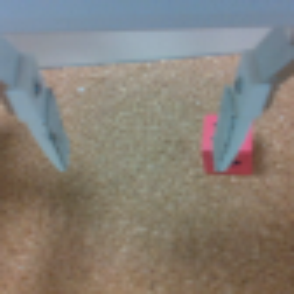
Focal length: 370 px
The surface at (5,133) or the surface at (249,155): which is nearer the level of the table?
The surface at (5,133)
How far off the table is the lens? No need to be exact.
26 centimetres
